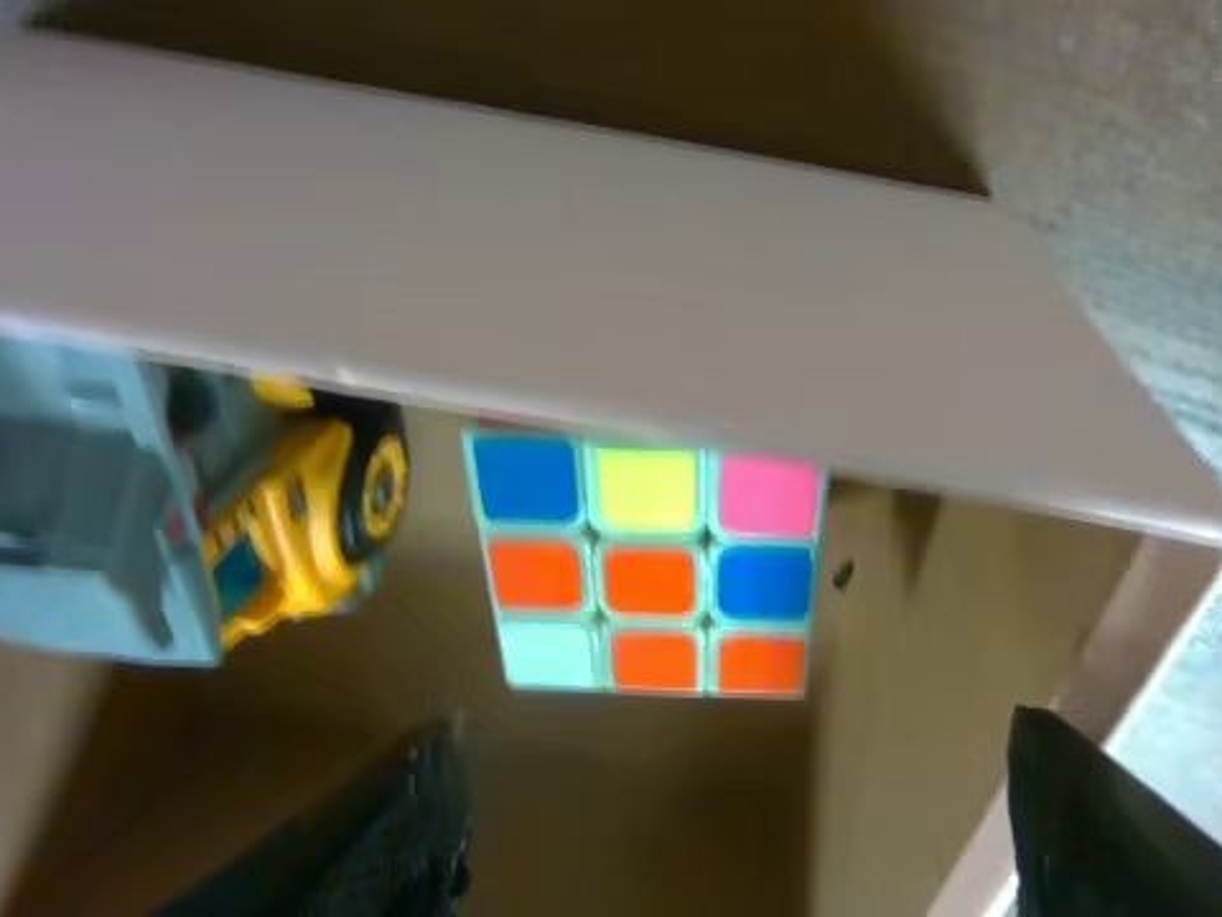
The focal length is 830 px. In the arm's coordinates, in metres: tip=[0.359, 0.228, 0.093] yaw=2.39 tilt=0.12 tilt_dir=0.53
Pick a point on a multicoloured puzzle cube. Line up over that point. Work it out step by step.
Multicoloured puzzle cube: at (653, 543)
Where the gripper would land: (726, 531)
Offset right in the picture ≈ -0.012 m
Offset up in the picture ≈ -0.003 m
Picture right, in the arm's axes = (cos(yaw), sin(yaw)) = (cos(2.39), sin(2.39)) = (-0.731, 0.683)
Picture up, in the arm's axes = (-sin(yaw), cos(yaw)) = (-0.683, -0.731)
Move = offset right · picture right + offset up · picture up = -0.012 · (-0.731, 0.683) + (-0.003) · (-0.683, -0.731) = (0.011, -0.006) m
Target = tip + move = (0.359, 0.228) + (0.011, -0.006) = (0.370, 0.222) m
Distance to move = √(0.011² + (-0.006)²) = 0.013 m
Lined up before the move (within 0.02 m)? 0.013 < 0.02, so yes
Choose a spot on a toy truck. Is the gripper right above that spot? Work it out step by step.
Toy truck: at (154, 505)
Where the gripper would land: (726, 531)
Offset right in the picture ≈ -0.083 m
Offset up in the picture ≈ 0.011 m
Picture right, in the arm's axes = (cos(yaw), sin(yaw)) = (cos(2.39), sin(2.39)) = (-0.731, 0.683)
Picture up, in the arm's axes = (-sin(yaw), cos(yaw)) = (-0.683, -0.731)
Move = offset right · picture right + offset up · picture up = -0.083 · (-0.731, 0.683) + 0.011 · (-0.683, -0.731) = (0.053, -0.065) m
Target = tip + move = (0.359, 0.228) + (0.053, -0.065) = (0.412, 0.163) m
Distance to move = √(0.053² + (-0.065)²) = 0.084 m
Lined up (within 0.02 m)? 0.084 ≥ 0.02, so no
